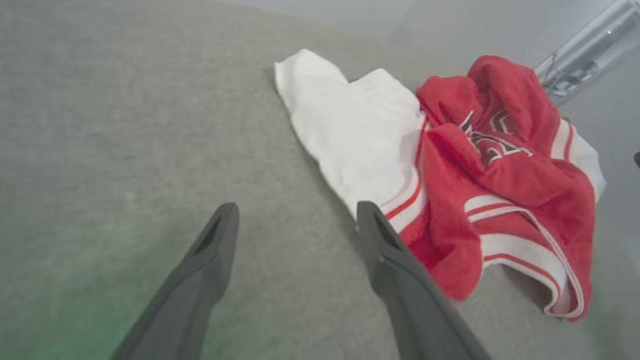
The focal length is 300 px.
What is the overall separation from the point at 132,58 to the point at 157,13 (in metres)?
0.054

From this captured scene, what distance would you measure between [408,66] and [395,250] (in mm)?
291

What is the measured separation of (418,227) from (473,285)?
0.037 meters

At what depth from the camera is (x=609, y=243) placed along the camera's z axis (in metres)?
0.369

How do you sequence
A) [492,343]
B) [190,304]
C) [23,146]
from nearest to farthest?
[190,304], [23,146], [492,343]

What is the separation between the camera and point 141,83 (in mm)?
147

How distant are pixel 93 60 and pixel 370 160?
158mm

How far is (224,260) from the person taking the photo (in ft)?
0.280

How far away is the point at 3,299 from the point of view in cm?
8.4

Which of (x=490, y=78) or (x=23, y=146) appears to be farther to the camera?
(x=490, y=78)

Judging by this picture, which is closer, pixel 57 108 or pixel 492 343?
pixel 57 108

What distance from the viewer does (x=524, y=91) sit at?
0.239 m

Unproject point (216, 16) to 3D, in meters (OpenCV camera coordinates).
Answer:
(-0.077, -0.122, 0.213)

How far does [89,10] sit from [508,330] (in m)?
0.316

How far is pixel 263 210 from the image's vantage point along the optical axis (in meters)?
0.143

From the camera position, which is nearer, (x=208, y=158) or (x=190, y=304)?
(x=190, y=304)

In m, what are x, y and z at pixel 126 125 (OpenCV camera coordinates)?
(-0.089, -0.025, 0.131)

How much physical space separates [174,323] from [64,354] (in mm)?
55

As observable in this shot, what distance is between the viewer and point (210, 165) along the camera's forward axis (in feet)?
0.463

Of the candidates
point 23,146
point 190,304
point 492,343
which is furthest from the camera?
point 492,343

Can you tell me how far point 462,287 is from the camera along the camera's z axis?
0.145 meters

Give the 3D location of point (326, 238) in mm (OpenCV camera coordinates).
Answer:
(3, 29, 153)

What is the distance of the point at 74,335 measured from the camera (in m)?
0.089
